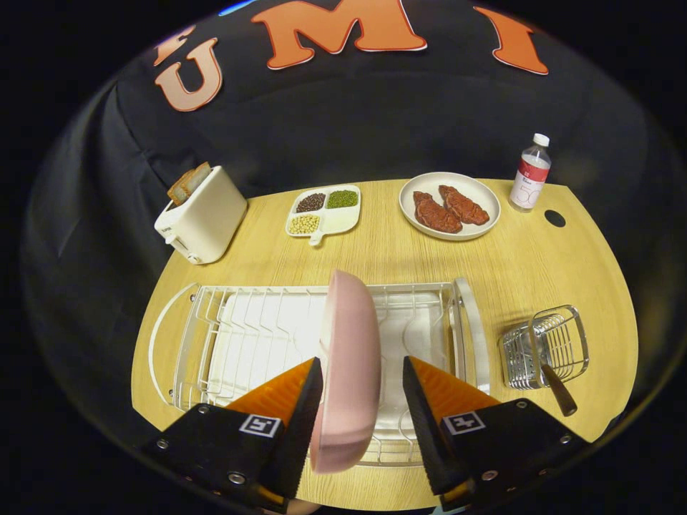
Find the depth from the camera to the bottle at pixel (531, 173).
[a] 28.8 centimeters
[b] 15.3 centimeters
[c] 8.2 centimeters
a

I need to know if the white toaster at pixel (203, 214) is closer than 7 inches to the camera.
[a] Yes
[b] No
b

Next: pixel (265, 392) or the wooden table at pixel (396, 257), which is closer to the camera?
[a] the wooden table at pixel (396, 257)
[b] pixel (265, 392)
b

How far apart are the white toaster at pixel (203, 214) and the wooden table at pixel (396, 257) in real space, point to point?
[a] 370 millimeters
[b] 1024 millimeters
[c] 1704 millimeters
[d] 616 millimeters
a

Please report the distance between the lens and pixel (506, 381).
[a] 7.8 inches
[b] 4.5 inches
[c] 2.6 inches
a

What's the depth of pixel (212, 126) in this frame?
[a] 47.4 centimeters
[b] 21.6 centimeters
a

